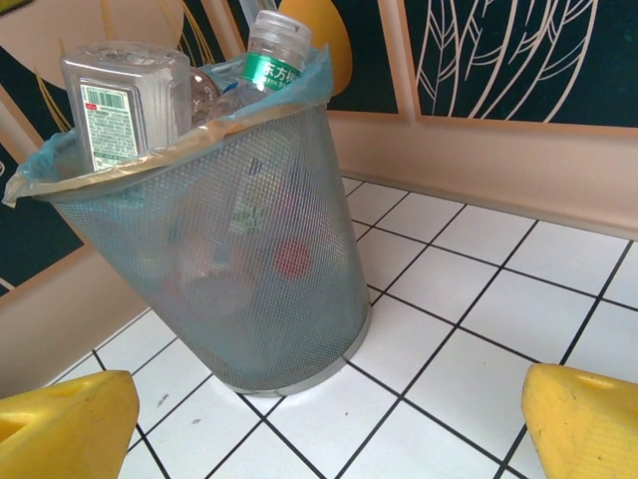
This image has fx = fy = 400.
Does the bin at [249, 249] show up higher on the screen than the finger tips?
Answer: yes
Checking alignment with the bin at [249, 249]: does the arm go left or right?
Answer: left
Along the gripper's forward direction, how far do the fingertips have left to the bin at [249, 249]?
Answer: 8 in
